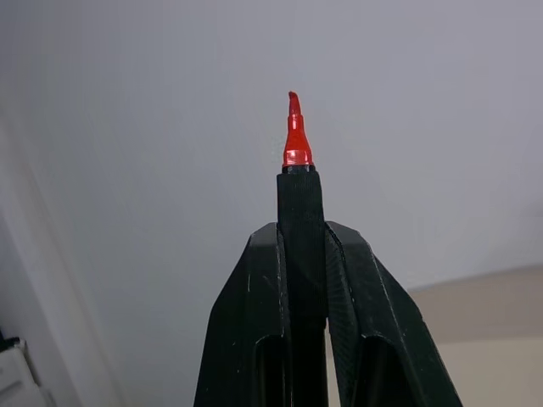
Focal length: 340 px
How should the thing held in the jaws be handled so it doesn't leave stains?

Keep its tip off surfaces.

Now find how far pixel (133, 97) is from the red marker @ (295, 143). Give it in inches.

30.4 in

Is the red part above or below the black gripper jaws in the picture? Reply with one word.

Above

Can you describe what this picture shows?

A black gripper holds a black marker-like object with a red tip pointing upward against a plain pale background.

